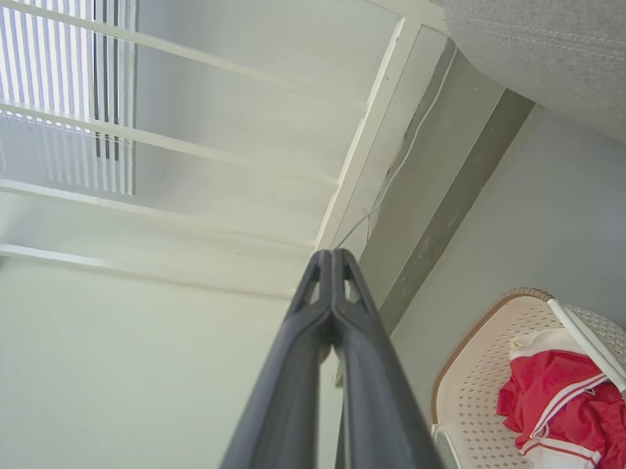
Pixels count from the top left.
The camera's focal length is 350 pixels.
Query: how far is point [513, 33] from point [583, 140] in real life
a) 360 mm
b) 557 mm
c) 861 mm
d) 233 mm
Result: a
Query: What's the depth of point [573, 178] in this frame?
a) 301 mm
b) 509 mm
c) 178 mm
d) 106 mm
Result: b
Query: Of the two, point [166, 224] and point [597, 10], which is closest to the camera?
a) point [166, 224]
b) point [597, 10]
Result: b
